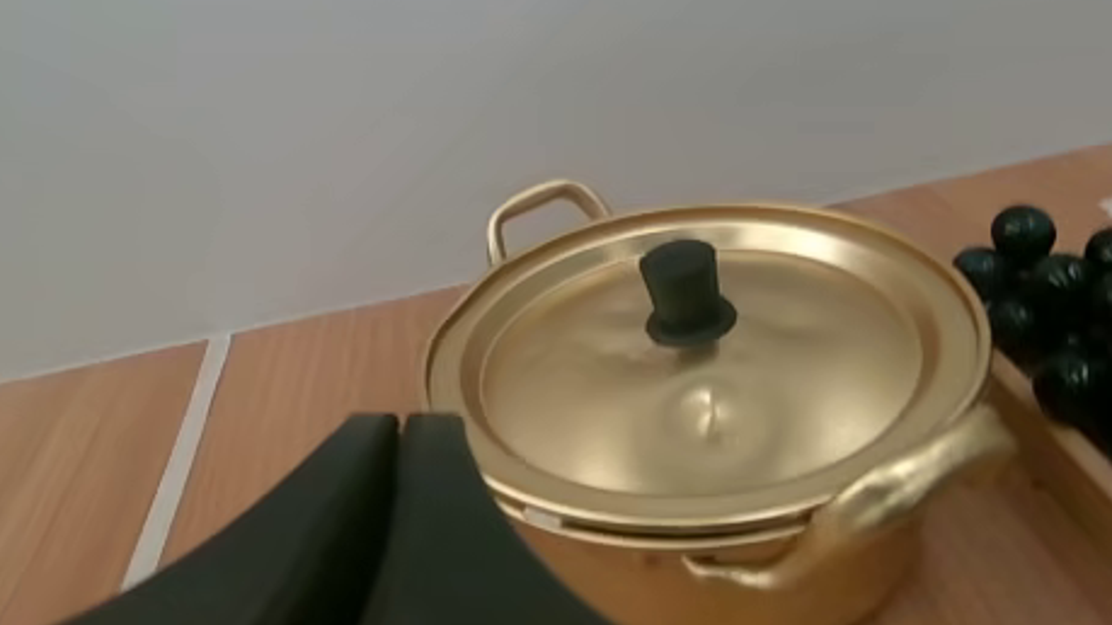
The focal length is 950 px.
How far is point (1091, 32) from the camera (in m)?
0.47
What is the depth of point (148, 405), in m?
0.46
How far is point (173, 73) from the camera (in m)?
0.45
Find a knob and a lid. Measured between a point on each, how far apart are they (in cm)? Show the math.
Knob: pixel (694, 313), depth: about 28.2 cm
Lid: pixel (689, 369), depth: about 27.3 cm
Difference in the image plane: about 1.6 cm
Depth difference = 28.2 - 27.3 = 0.9 cm
Distance = sqrt(difference in the image plane^2 + depth difference^2) = sqrt(1.6^2 + 0.9^2) = 1.8 cm
